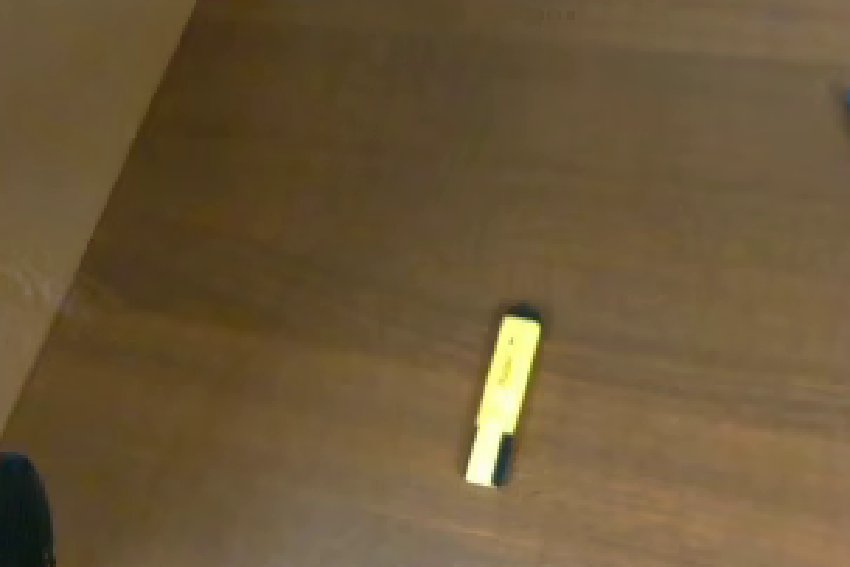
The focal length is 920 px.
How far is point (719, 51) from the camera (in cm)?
70.0
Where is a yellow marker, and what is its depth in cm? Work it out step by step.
Position in the image: (500, 402)
Edge pixels: (483, 483), (525, 306)
Span in pixels = sqrt((525 - 483)**2 + (483 - 306)**2) = 182 px
Real span ~ 11.8 cm
Distance from the camera = focal length * real span / span in pixels = 920 * 11.8 / 182 = 59.6 cm
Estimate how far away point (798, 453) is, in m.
0.549
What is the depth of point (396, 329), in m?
0.641
